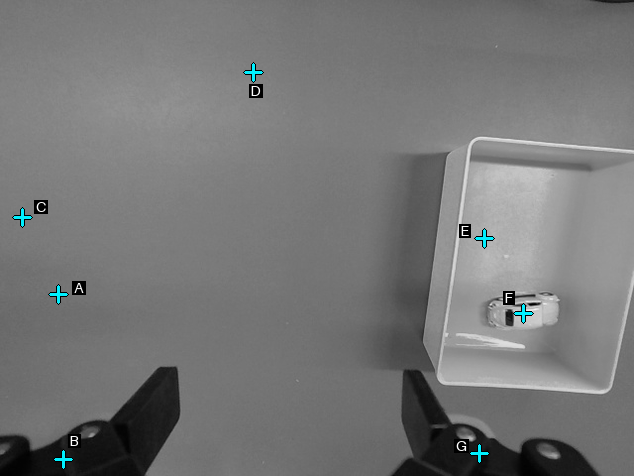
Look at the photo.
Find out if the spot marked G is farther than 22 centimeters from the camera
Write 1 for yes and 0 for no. 0
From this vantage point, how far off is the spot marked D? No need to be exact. 53 centimeters
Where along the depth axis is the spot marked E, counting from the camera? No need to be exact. 58 centimeters
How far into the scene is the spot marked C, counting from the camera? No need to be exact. 56 centimeters
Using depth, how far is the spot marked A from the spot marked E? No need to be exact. 65 centimeters
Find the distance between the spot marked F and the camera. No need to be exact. 56 centimeters
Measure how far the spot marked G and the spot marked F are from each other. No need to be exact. 54 centimeters
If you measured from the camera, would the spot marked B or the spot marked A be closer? the spot marked B
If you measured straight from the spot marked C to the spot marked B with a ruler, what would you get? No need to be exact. 60 centimeters
